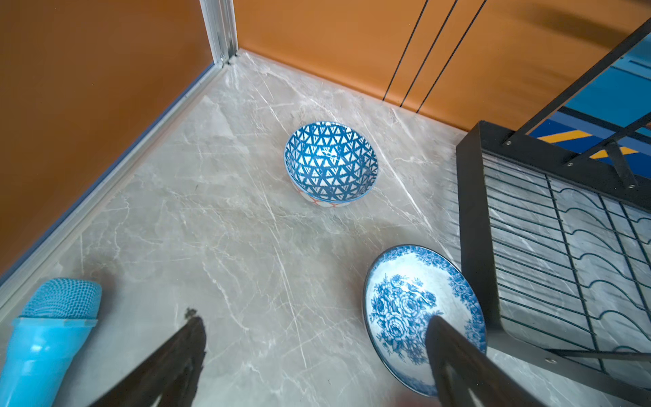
<question>Is the geometric bowl at <331, 162> within 40mm of the line the gripper points along?
A: Yes B: No</question>
<answer>A: Yes</answer>
<question>Is the end effector positioned to the right of the floral bowl at <405, 310>?
A: No B: Yes</question>
<answer>A: No</answer>
<question>Going by the picture alone, is the floral bowl at <405, 310> up or down from the geometric bowl at <331, 162>? Choose one.
A: down B: up</question>
<answer>A: down</answer>
